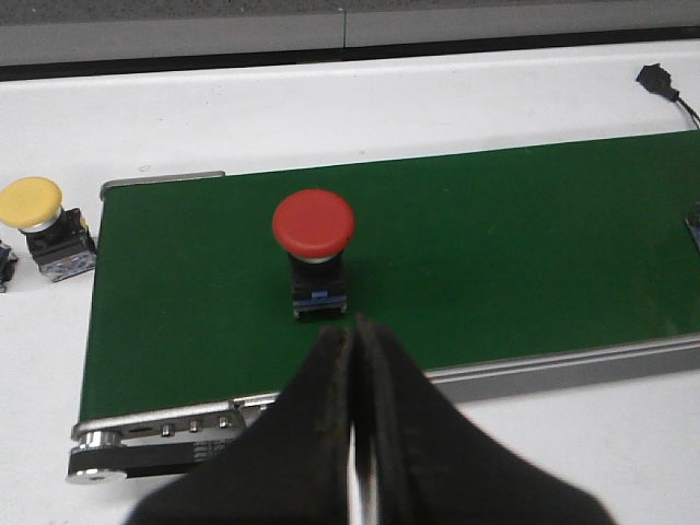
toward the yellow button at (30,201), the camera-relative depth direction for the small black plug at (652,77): closer
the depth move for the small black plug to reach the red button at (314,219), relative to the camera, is closer
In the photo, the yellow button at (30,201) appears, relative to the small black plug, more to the left.
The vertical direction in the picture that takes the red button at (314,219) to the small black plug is up.
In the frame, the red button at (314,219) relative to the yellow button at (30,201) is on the right.
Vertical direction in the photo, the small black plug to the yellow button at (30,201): down.
